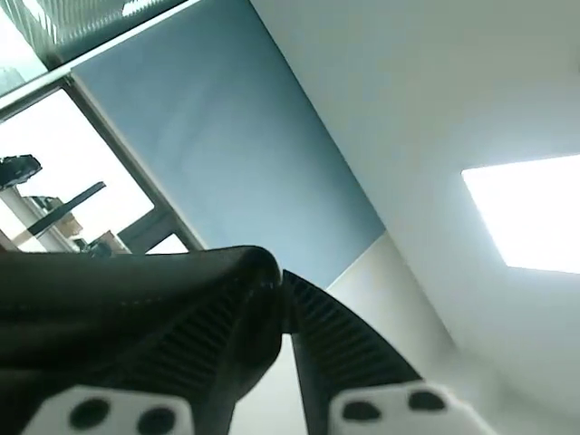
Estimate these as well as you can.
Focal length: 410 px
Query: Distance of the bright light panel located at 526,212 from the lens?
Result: 1427 mm.
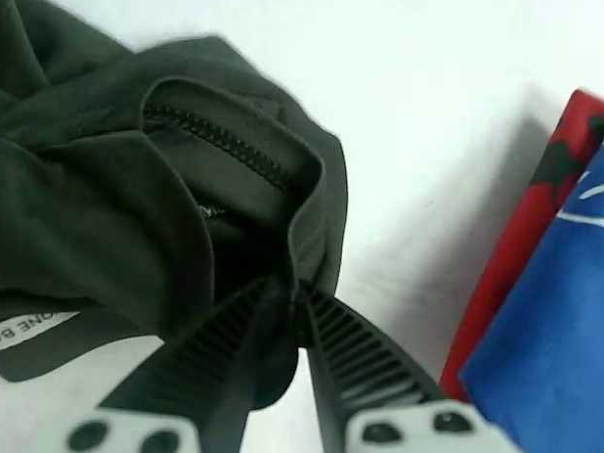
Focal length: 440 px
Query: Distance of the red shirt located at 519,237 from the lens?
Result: 170 mm.
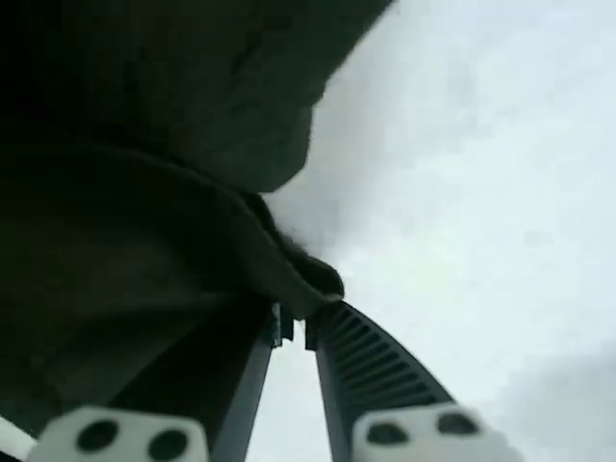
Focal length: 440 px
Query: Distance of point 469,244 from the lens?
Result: 122 mm.
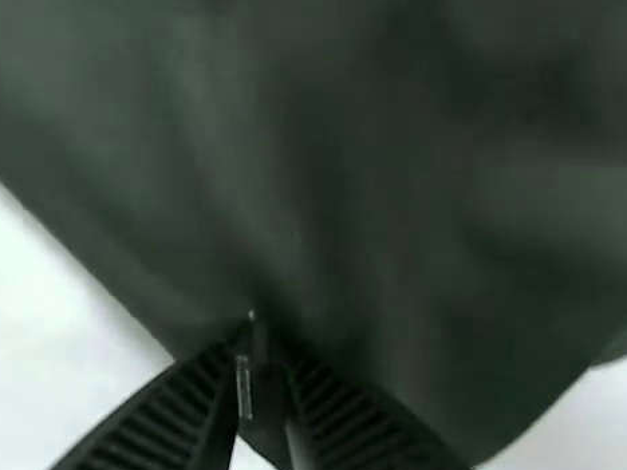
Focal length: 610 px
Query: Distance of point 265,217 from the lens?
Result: 138 mm.
